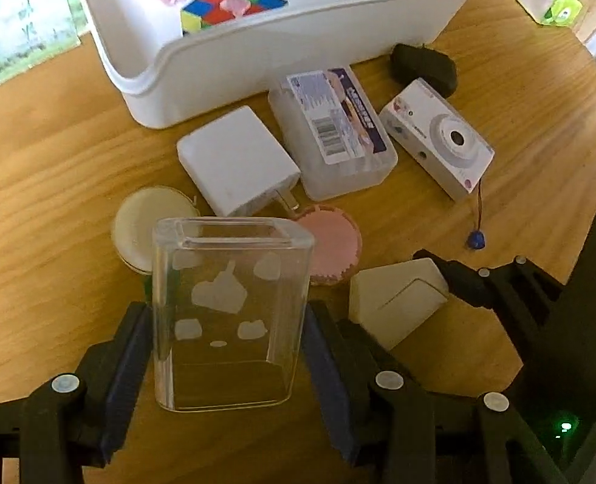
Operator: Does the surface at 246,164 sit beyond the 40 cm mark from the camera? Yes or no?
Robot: no
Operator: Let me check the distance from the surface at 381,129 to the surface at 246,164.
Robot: 9.1 cm
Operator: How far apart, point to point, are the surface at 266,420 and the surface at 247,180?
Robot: 13.9 cm
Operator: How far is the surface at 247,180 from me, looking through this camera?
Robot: 20.4 cm
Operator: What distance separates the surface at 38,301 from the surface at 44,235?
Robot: 4.3 cm
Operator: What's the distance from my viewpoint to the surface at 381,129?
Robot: 23.0 cm
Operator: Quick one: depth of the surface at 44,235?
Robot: 19.7 cm
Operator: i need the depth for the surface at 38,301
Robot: 18.7 cm
